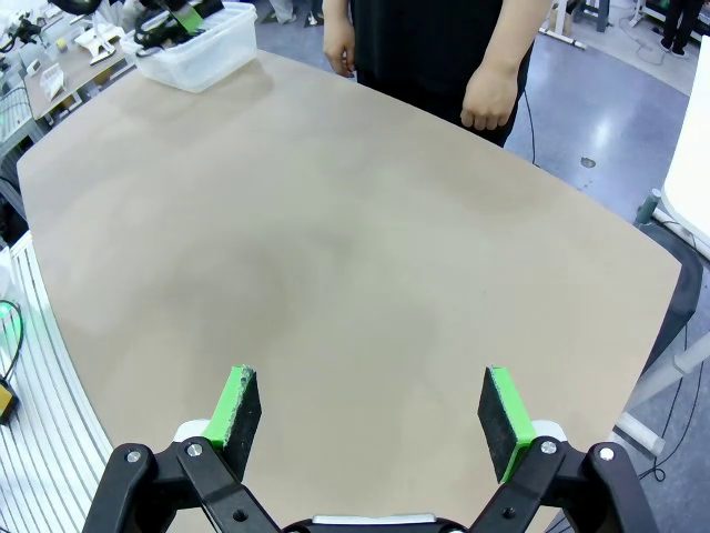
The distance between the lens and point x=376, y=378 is 14 inches.
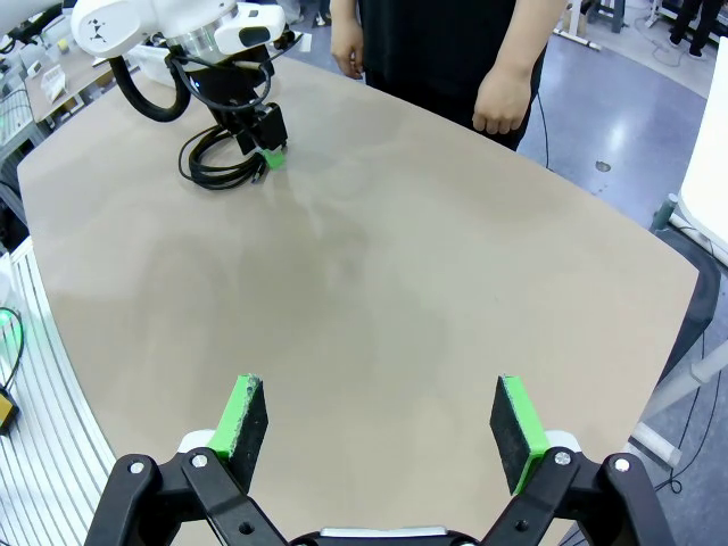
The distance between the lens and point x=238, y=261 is 18 inches.
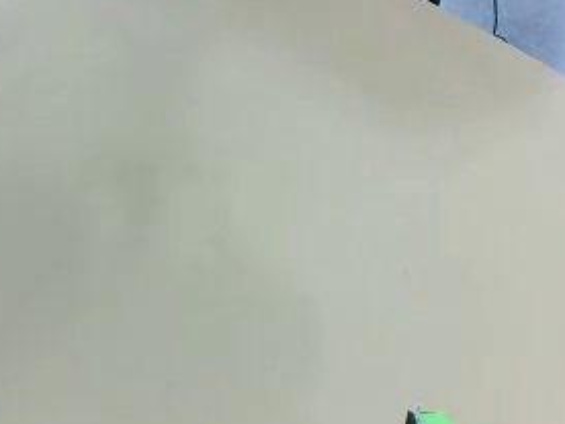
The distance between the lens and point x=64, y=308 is 16 inches.
